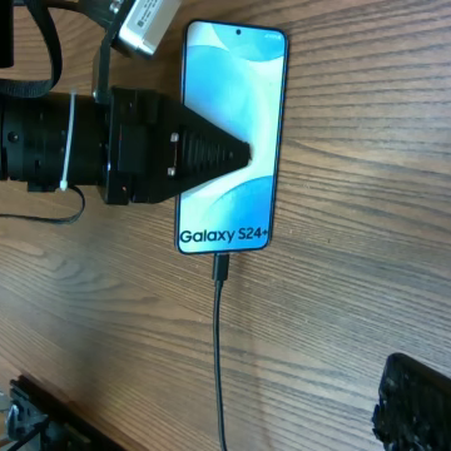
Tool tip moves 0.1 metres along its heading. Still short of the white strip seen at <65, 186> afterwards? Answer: yes
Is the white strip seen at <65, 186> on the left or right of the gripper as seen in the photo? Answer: left
